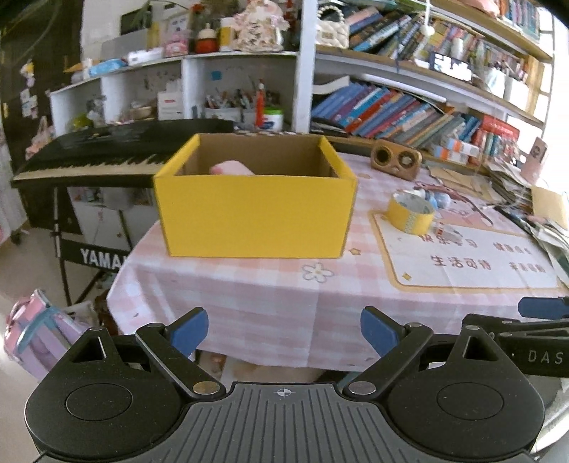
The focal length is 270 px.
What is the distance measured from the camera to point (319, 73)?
0.864m

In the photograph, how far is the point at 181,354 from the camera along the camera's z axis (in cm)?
7.4

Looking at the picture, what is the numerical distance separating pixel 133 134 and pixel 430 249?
2.922ft

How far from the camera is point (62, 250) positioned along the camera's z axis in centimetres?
92.1

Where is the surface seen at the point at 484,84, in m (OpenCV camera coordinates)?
(0.639, -0.517, 0.550)

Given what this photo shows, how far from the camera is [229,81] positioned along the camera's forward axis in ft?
3.035

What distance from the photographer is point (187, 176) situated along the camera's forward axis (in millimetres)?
276

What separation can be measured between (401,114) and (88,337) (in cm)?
95.5

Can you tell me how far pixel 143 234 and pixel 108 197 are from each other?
25.2 centimetres

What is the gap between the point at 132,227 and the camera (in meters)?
1.126

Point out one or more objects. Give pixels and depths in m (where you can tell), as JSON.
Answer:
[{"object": "open yellow cardboard box", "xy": [254, 210], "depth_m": 0.308}, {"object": "pink bag", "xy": [39, 335]}, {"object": "black keyboard piano", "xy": [107, 153], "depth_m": 0.664}, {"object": "pink checked tablecloth", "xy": [270, 306], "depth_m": 0.337}]

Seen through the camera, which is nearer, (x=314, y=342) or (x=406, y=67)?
(x=314, y=342)

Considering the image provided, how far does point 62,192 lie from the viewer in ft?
3.919

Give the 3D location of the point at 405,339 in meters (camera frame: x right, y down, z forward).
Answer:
(0.042, 0.033, 0.083)

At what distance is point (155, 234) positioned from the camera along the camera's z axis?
379 mm

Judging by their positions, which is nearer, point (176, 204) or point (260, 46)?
point (176, 204)

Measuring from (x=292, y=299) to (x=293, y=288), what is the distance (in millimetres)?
17

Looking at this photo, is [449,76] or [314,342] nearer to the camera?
[314,342]
